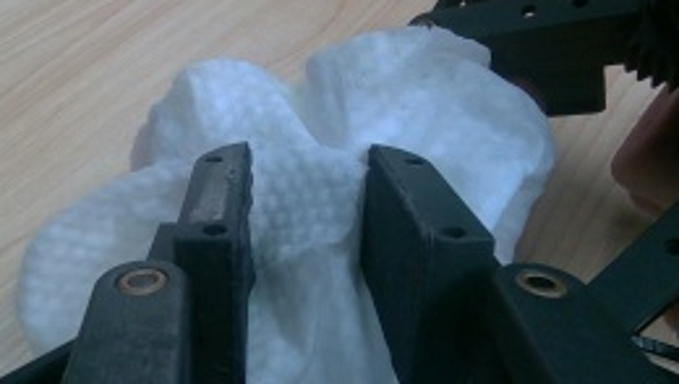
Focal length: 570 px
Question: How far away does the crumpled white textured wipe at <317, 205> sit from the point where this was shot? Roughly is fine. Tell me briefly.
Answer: 9 cm from the camera.

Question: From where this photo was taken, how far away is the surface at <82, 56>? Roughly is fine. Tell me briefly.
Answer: Its depth is about 22 cm.

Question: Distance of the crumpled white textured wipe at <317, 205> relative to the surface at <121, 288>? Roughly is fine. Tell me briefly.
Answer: My estimate is 4 cm.

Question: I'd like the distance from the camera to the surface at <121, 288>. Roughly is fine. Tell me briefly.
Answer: 7 cm.

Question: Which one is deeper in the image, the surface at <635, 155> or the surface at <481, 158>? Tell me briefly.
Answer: The farther one is the surface at <635, 155>.

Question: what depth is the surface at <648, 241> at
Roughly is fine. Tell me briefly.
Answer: Close to 11 cm.

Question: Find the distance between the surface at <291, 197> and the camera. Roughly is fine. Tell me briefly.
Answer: Close to 9 cm.

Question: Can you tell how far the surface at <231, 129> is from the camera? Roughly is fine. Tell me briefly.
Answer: Looks like 10 cm.

